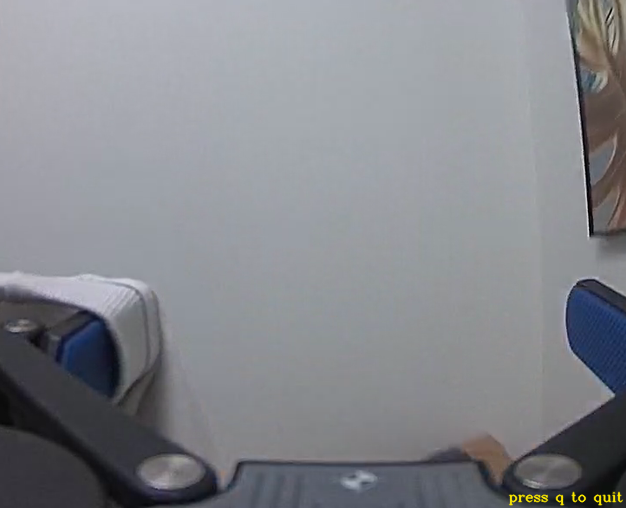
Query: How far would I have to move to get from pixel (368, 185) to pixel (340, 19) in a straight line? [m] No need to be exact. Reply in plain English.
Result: It's about 0.4 m.
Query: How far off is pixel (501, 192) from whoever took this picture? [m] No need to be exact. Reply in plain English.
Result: The depth is 1.5 m.
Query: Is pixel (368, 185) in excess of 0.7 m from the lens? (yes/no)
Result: yes
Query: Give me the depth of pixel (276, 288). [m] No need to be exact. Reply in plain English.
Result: About 1.4 m.
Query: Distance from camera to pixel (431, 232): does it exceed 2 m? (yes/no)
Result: no
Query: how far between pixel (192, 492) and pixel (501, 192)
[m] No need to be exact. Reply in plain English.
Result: I get 1.5 m.
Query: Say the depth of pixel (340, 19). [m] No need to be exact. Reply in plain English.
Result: About 1.5 m from the camera.
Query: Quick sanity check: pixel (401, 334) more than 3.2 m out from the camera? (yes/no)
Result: no
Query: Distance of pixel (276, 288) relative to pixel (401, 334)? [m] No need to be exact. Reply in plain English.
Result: Best guess: 0.3 m.
